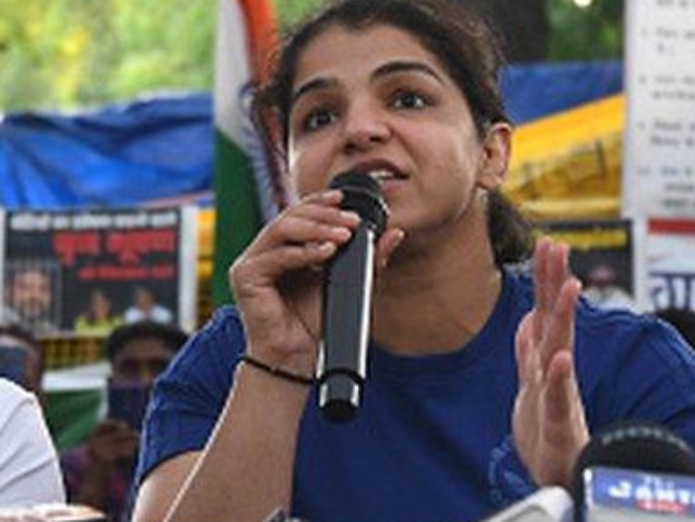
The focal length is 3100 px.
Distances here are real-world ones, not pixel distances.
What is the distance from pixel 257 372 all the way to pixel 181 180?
12388 mm

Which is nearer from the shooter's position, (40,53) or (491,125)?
(491,125)

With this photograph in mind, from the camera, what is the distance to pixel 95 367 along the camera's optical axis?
1163 cm

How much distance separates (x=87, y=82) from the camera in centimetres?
3311

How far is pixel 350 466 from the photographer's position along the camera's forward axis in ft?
13.9

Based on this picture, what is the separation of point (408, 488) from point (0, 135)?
41.6 ft

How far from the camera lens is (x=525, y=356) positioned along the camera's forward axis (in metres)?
3.74

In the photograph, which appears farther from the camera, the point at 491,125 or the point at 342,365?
the point at 491,125

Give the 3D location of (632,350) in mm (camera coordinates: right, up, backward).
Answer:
(385, -121, -4188)

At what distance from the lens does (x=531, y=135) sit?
38.1 feet

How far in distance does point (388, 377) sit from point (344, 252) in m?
0.38

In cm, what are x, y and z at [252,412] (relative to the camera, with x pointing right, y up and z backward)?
(-13, -20, -414)

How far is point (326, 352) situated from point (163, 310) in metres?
7.74

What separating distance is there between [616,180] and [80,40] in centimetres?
2251

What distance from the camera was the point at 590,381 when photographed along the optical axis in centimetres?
415

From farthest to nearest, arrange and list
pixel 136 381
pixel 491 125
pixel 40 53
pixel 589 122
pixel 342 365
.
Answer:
pixel 40 53, pixel 589 122, pixel 136 381, pixel 491 125, pixel 342 365

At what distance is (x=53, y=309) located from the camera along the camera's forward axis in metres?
11.9

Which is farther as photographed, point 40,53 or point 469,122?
point 40,53

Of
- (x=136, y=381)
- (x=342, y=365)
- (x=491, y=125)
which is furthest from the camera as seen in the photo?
(x=136, y=381)

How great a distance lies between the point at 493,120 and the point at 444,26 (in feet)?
0.51

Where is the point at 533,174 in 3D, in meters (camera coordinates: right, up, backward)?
(0.64, 0.30, -10.74)

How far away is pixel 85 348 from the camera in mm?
11876

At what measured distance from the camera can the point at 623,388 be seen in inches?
163
